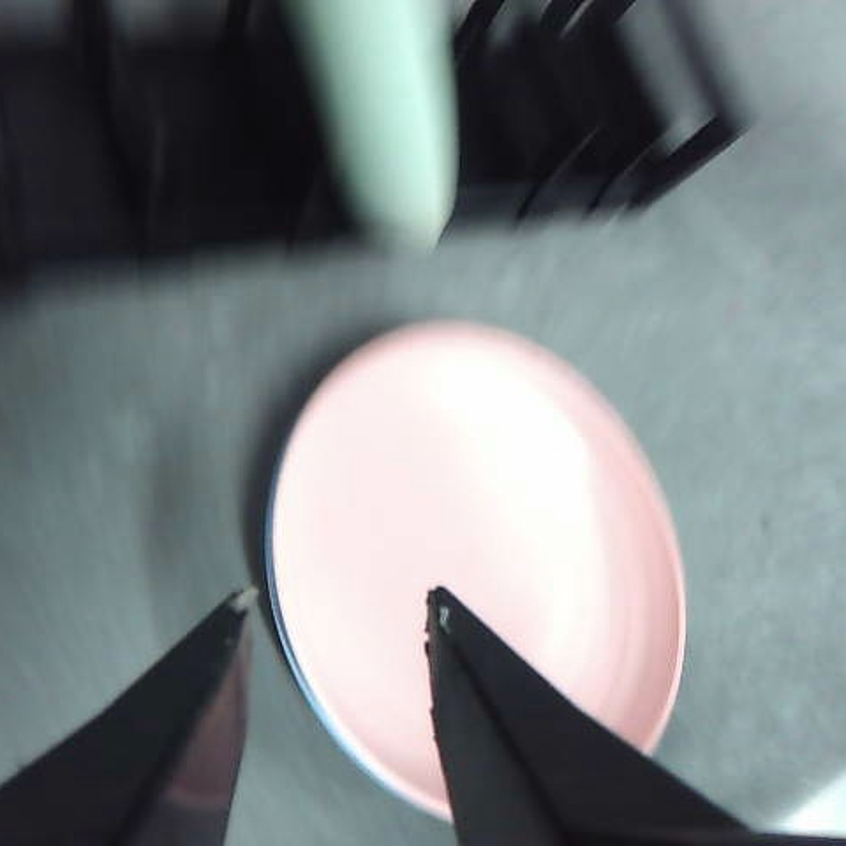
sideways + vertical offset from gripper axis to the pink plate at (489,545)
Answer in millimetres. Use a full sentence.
Aligning the claw with the pink plate at (489,545) in gripper coordinates takes 68 mm right and 113 mm down.

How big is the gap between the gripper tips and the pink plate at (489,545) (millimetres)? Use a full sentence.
The pink plate at (489,545) lies roughly 261 mm from the fingertips.

